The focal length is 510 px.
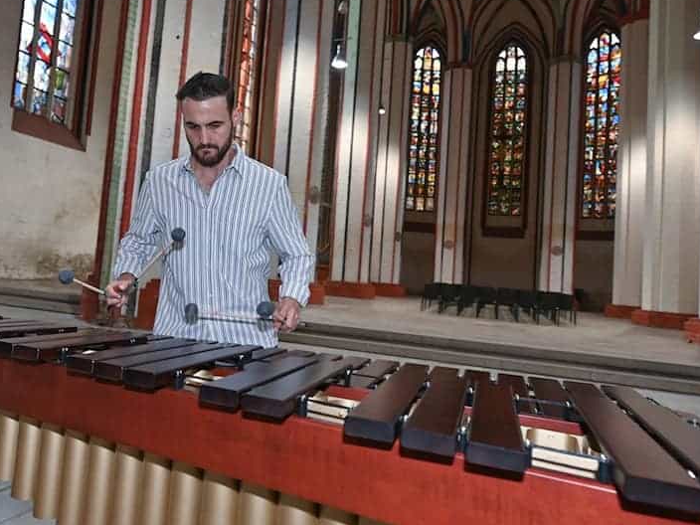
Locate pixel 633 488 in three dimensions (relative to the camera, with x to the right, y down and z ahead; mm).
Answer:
(450, 358, 794)

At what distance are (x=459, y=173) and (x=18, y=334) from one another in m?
16.5

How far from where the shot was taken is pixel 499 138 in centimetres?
1907

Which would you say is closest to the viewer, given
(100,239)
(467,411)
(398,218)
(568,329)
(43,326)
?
(467,411)

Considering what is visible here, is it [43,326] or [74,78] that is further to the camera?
[74,78]

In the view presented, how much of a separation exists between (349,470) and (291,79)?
8512mm

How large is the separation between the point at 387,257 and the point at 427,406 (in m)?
13.4

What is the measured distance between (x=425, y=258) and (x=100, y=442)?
18084 mm

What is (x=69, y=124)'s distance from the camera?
1090cm

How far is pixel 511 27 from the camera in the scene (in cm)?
1891

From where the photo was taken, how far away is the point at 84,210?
11259 mm

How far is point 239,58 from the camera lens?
12.3 meters

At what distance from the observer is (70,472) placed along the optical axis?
1.54m

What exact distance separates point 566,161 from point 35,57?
14678mm

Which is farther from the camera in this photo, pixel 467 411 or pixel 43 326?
pixel 43 326

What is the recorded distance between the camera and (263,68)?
13239 mm

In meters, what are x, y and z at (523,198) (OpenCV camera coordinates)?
(6.40, -2.36, 18.60)

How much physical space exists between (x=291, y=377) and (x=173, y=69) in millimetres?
5429

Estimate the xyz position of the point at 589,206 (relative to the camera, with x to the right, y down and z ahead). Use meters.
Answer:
(8.14, -1.91, 17.11)

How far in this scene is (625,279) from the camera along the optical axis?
11471mm

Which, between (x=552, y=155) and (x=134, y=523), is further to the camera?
(x=552, y=155)

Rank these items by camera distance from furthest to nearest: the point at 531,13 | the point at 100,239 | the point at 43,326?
1. the point at 531,13
2. the point at 100,239
3. the point at 43,326

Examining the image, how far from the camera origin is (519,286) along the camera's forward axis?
60.2 ft
